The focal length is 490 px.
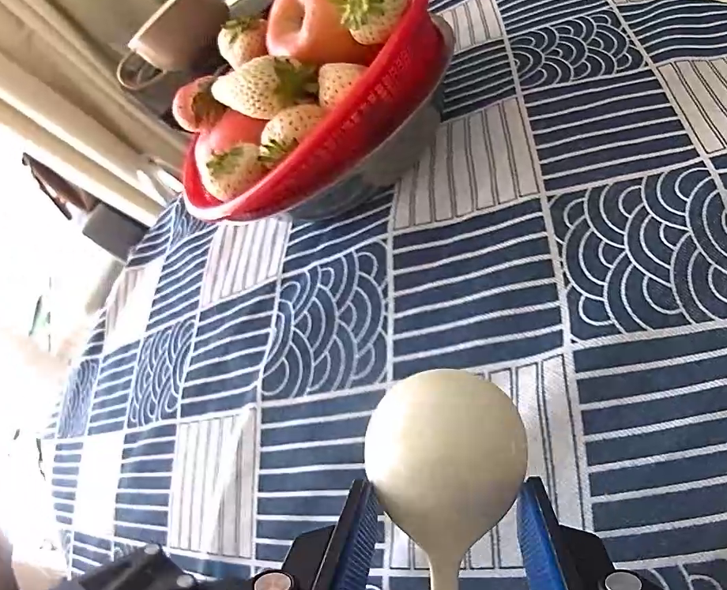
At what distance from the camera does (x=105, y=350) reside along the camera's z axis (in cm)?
38.0

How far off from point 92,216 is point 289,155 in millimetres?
1037

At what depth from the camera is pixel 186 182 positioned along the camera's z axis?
27.4cm

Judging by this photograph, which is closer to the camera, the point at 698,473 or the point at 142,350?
the point at 698,473

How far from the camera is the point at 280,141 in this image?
0.200 metres

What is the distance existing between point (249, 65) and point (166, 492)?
8.96 inches

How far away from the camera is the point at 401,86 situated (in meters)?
0.189

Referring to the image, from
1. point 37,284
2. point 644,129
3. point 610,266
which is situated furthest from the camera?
point 37,284

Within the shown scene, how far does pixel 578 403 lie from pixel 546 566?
0.078 metres

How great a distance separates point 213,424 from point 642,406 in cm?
20.9

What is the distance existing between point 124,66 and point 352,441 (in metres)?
0.453

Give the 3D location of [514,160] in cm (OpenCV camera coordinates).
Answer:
(6.8, -6.5, 21.5)

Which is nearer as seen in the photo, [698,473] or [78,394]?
[698,473]

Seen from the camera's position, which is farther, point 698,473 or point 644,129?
point 644,129

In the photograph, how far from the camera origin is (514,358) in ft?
0.554

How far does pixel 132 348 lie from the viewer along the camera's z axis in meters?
0.347

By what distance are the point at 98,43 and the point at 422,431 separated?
100.5 centimetres

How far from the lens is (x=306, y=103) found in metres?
0.211

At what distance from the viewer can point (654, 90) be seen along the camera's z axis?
7.50 inches

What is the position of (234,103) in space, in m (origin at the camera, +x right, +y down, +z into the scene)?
(-0.063, -0.091, 0.213)

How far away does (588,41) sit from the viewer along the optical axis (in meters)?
0.233

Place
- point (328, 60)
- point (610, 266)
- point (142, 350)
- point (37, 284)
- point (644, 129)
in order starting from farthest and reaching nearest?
point (37, 284)
point (142, 350)
point (328, 60)
point (644, 129)
point (610, 266)

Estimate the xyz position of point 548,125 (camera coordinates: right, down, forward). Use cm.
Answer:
(8.6, -8.6, 21.5)
